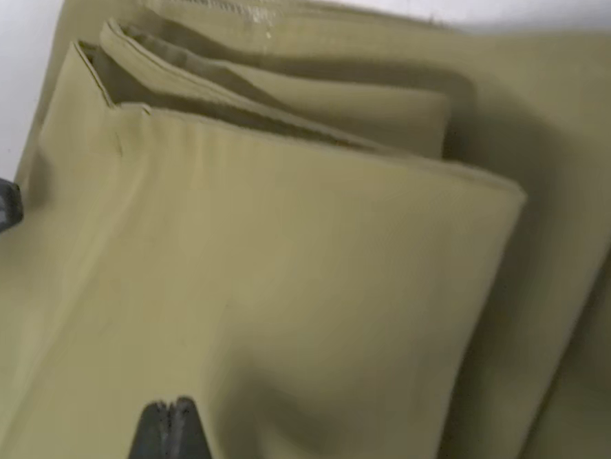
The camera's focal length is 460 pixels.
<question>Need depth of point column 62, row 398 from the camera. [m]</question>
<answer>0.143 metres</answer>
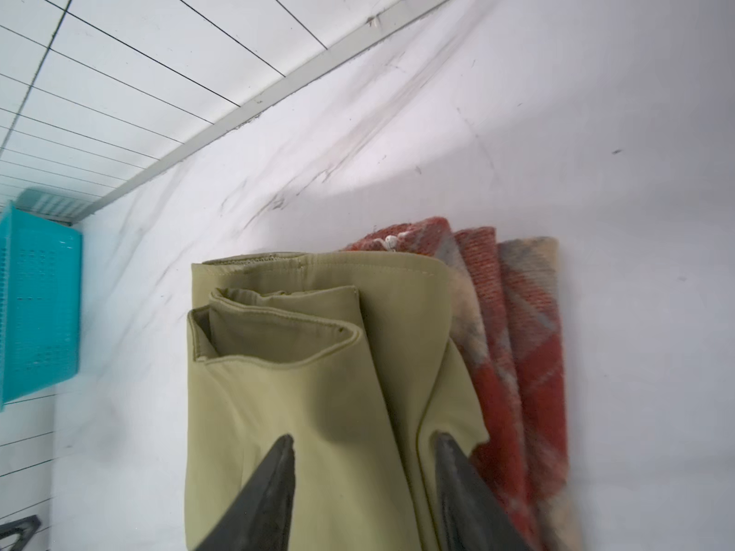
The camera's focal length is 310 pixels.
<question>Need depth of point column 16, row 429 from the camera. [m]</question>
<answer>0.681 metres</answer>
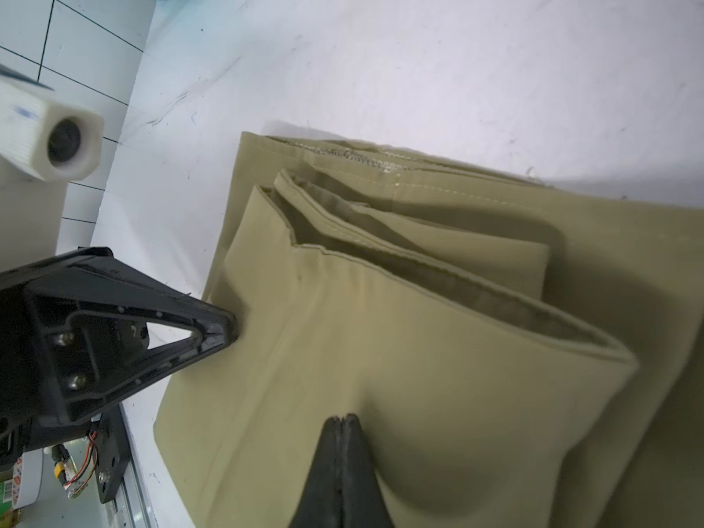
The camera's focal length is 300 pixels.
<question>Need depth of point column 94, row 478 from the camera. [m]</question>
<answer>0.342 metres</answer>
